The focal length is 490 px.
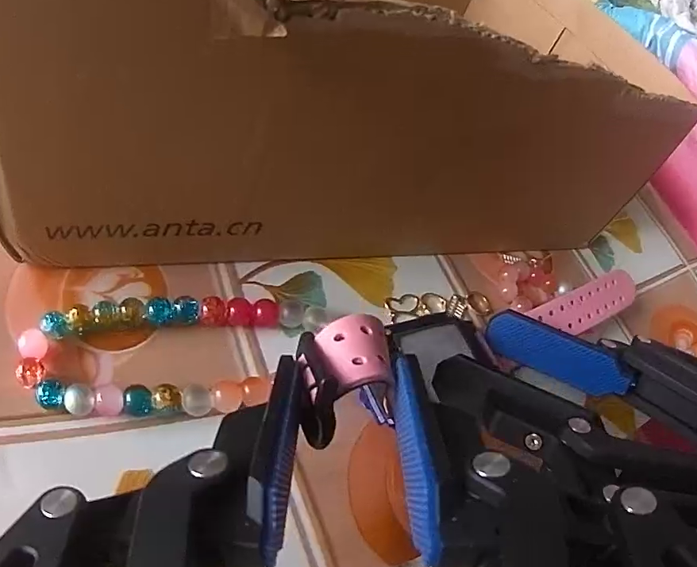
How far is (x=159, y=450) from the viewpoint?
0.135 m

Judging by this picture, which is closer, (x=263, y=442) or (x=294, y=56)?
(x=263, y=442)

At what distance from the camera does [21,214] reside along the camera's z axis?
0.424ft

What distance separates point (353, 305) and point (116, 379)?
95 mm

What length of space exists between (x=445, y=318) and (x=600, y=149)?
0.354 feet

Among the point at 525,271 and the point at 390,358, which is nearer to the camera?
the point at 390,358

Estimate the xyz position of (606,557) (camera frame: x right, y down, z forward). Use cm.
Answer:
(4.3, 4.7, 6.4)

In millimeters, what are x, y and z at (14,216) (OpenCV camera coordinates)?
(-107, -20, 129)

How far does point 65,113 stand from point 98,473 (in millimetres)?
102

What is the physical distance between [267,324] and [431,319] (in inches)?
2.28

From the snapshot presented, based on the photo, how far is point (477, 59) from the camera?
131mm

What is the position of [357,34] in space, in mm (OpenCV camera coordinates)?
(3, -62, 111)

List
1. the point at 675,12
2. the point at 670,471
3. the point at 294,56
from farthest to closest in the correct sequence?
the point at 675,12, the point at 294,56, the point at 670,471

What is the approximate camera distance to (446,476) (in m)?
0.080

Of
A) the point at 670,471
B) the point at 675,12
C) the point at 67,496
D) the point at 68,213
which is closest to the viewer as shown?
the point at 67,496

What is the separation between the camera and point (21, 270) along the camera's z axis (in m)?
0.150

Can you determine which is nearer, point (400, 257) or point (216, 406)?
point (216, 406)

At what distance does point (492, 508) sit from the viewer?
75 millimetres

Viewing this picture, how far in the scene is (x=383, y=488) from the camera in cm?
15.3

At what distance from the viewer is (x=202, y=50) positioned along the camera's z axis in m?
0.103

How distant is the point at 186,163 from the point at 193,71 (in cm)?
3.2

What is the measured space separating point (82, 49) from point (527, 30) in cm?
31.4

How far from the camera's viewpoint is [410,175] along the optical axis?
170 millimetres
